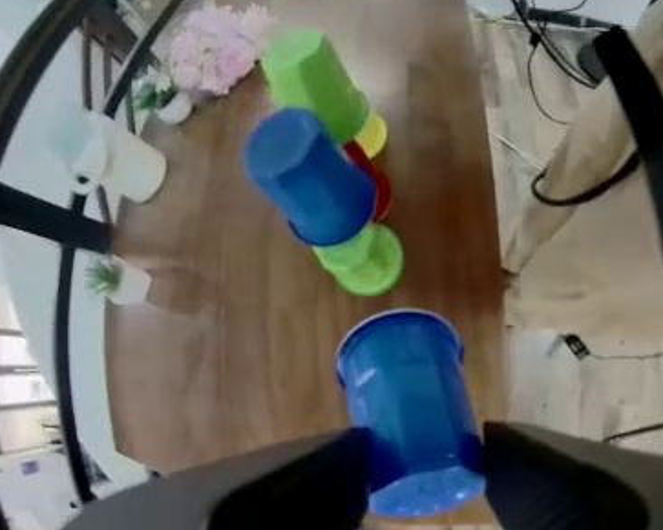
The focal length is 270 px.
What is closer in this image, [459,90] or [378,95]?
[459,90]

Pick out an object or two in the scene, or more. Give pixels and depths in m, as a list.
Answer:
- blue cup (406, 399): 0.094 m

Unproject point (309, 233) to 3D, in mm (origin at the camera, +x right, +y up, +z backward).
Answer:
(-16, 23, -202)

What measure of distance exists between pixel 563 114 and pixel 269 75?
1.435 m

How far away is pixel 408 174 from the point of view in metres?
0.291

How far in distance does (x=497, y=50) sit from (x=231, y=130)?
5.015ft

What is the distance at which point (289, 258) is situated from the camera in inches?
12.65

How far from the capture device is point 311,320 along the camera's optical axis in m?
0.297

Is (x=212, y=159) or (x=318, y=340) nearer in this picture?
(x=318, y=340)

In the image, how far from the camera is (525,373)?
762 millimetres

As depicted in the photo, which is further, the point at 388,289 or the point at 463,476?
the point at 388,289

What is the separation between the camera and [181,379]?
0.350m

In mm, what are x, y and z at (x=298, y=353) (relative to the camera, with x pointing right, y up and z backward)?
(-38, -94, -295)

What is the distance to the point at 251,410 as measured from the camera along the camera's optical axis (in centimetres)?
30.4

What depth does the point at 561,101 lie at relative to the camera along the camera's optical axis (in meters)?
0.930

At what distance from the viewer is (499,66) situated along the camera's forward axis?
1074 mm

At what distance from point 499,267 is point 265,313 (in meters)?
0.257

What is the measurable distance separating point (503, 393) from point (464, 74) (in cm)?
38.9
